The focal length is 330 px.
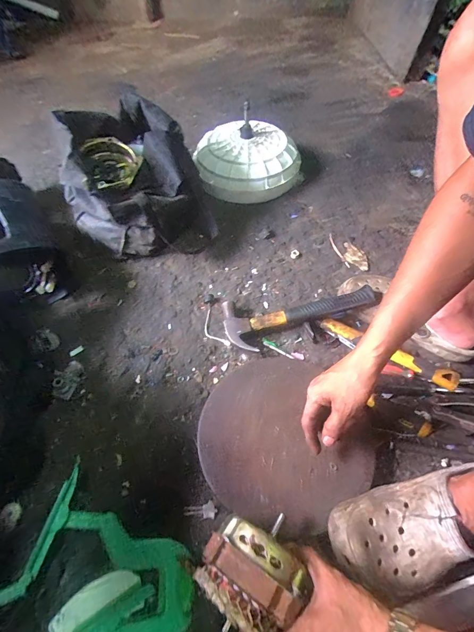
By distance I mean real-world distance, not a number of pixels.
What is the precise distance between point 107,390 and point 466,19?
72.4 centimetres

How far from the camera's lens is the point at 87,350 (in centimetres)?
60.4

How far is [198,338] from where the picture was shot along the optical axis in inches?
24.94

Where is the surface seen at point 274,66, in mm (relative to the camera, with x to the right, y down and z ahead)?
(177, -1163, 1523)

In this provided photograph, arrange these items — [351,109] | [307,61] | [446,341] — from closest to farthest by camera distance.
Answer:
[446,341]
[351,109]
[307,61]

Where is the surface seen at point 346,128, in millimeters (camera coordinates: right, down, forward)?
(370, -631, 1101)

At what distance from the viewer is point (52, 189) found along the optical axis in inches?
38.49

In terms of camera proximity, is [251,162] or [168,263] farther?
[251,162]

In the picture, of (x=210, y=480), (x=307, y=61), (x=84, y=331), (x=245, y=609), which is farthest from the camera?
(x=307, y=61)

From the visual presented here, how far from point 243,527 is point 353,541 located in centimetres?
13.1

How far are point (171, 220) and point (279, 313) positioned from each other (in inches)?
12.08

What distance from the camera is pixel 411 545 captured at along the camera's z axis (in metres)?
0.38

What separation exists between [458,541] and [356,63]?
1.73 metres

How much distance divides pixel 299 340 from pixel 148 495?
36.4cm

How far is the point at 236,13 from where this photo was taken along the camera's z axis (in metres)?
1.98

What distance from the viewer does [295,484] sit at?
452 mm

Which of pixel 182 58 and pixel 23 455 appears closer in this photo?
pixel 23 455

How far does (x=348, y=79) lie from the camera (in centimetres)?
138.0

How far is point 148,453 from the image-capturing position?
20.01 inches

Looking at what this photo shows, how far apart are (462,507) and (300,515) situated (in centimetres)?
19.0

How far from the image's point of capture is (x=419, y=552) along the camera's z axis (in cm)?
38.0

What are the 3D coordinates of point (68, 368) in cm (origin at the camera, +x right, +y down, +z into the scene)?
(-29.2, 9.1, 56.6)

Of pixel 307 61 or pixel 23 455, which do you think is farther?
pixel 307 61
